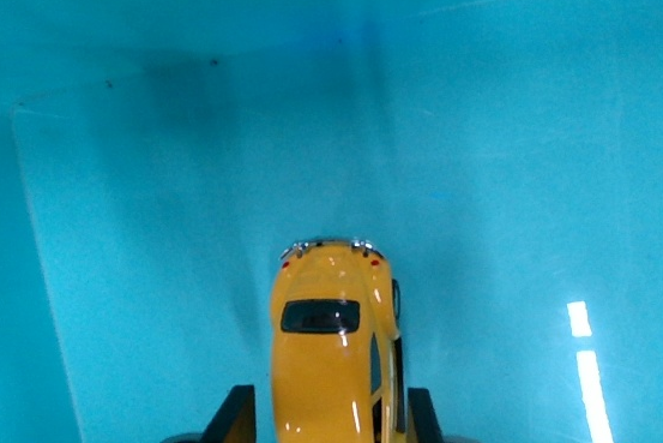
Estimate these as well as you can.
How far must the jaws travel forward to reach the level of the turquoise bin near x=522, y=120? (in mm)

About 8 mm

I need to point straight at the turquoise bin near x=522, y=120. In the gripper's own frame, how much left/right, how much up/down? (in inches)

2.6 in right, 4.0 in up

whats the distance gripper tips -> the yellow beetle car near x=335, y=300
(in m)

About 0.046 m

